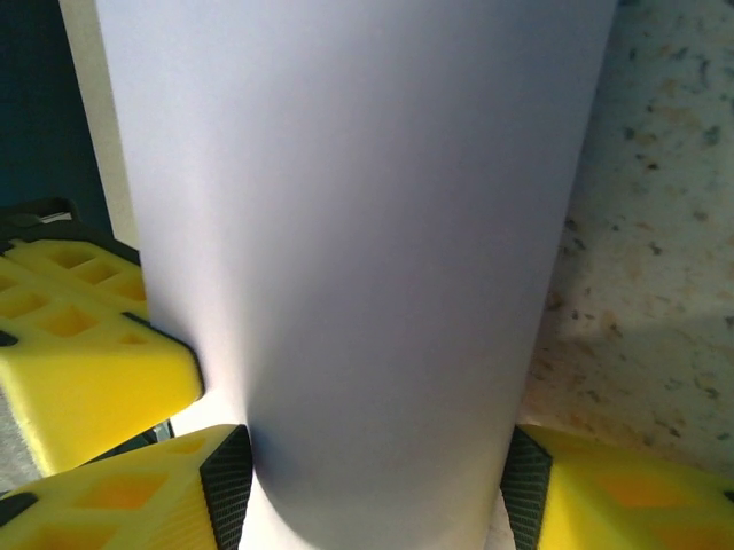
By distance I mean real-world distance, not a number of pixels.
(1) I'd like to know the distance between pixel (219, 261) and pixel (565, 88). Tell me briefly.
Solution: Best guess: 5.8 cm.
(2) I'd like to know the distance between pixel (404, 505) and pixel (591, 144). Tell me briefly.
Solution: Best guess: 7.2 cm.
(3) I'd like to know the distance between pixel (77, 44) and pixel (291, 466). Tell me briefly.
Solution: Best guess: 60.3 cm.
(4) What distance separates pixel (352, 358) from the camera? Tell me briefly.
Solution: Somewhere near 7.0 cm.
